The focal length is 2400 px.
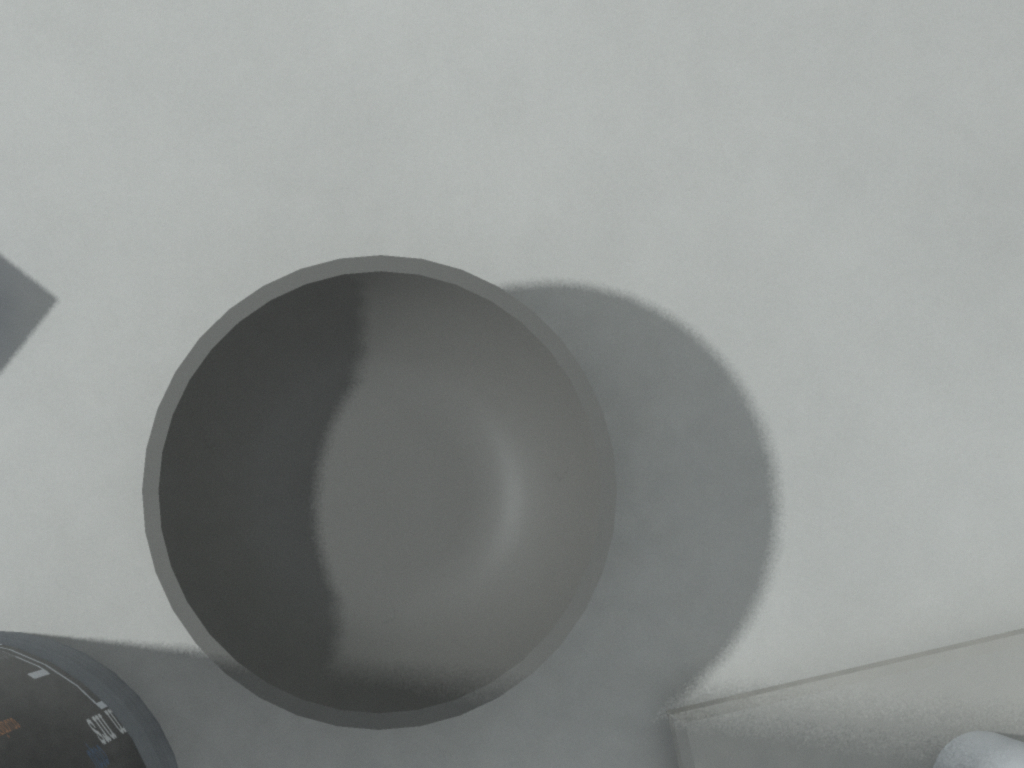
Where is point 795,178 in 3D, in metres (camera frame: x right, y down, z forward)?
(0.056, -0.041, 0.477)

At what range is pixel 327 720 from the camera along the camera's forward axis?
0.438 metres

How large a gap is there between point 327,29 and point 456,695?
0.442ft

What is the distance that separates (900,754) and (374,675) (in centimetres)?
10.1

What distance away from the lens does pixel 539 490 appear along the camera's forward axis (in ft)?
1.516

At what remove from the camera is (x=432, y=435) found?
1.533ft

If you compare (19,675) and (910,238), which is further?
(910,238)

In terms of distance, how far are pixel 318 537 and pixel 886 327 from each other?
0.119 metres

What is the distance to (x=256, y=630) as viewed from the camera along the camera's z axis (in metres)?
0.453

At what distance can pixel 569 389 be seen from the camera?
44.7cm

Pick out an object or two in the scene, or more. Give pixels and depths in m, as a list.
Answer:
- bowl (379, 492): 0.466 m

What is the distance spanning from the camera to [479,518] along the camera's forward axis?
46.6 cm

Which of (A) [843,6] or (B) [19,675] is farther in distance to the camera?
(A) [843,6]

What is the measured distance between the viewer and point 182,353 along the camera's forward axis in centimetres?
47.1

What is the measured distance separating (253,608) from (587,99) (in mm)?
120

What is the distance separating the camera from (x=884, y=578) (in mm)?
472

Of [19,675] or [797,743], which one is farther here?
[797,743]

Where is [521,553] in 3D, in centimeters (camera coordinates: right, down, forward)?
(0.2, 3.3, 46.2)
